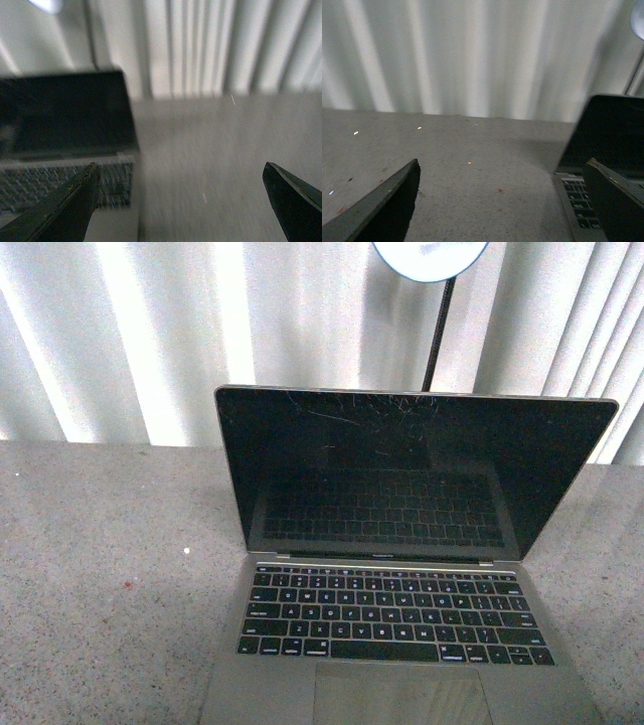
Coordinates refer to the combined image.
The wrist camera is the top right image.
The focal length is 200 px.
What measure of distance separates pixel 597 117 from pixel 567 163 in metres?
0.126

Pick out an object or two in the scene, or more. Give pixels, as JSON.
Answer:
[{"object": "laptop", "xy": [603, 146]}]

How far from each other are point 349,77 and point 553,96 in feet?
2.028

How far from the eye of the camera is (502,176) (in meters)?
0.427

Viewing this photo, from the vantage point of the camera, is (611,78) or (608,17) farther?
(611,78)

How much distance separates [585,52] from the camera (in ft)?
1.731

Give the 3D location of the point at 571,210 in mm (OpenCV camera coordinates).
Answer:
(159, 155, 356)

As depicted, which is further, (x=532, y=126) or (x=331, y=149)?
(x=532, y=126)

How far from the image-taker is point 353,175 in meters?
0.410

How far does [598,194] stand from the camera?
0.288 feet

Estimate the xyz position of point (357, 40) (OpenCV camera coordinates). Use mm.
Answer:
(-332, -221, 525)

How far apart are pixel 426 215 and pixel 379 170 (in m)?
0.159

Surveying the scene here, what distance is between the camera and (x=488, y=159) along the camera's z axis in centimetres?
46.9

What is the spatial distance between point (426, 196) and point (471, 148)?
0.165m

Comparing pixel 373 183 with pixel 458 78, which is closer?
pixel 373 183

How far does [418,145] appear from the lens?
0.499 meters

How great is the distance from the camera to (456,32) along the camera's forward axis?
20.38 inches

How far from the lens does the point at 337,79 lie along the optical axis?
1.951 feet
